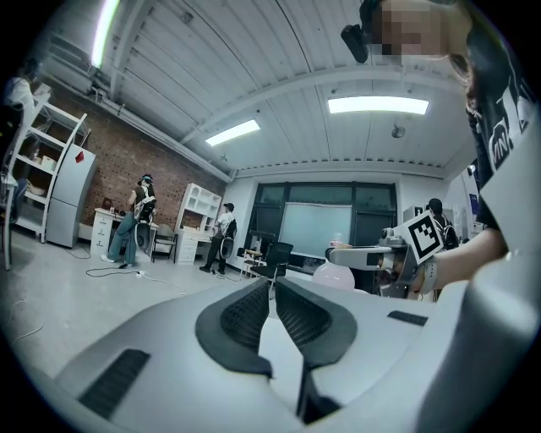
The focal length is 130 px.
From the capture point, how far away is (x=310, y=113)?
1582 mm

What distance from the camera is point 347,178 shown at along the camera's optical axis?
2.618 metres

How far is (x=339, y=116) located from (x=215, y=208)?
11.724 feet

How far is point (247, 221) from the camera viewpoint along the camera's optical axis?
3482 mm

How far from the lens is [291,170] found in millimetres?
2973

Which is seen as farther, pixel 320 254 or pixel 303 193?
pixel 303 193

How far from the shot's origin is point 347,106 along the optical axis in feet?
3.436

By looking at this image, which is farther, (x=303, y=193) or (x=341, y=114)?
(x=303, y=193)

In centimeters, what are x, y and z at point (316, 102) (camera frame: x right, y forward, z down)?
(61.4, 137.3, -158.2)

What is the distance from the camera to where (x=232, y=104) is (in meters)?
1.561

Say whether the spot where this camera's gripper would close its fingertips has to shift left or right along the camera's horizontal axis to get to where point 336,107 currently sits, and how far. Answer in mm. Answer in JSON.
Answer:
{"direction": "right", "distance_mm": 720}

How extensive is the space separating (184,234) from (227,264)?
1.381m

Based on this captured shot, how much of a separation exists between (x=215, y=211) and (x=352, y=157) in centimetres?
372.3

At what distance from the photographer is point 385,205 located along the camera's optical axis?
7.437ft

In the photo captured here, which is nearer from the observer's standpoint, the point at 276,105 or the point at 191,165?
the point at 276,105

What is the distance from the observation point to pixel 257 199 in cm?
370.0

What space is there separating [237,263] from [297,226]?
1.760 m

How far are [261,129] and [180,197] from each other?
8.176ft

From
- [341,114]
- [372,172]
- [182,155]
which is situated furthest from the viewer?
[182,155]

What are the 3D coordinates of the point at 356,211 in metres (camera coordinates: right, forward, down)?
(1.806, 2.462, -0.119)

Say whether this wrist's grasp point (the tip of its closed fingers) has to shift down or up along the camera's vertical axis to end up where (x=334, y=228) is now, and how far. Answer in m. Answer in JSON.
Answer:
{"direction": "down", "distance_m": 0.216}

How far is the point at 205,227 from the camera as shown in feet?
11.066

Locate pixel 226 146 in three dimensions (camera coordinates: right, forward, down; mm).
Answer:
(-1104, 2742, -1675)

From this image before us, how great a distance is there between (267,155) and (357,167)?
2.040 metres

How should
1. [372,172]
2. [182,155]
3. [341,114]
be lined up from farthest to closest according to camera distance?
[182,155]
[372,172]
[341,114]

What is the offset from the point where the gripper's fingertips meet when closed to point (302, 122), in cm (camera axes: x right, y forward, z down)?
(47.8, 166.5, -159.0)

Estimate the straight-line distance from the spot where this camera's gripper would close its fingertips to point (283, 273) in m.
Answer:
2.292
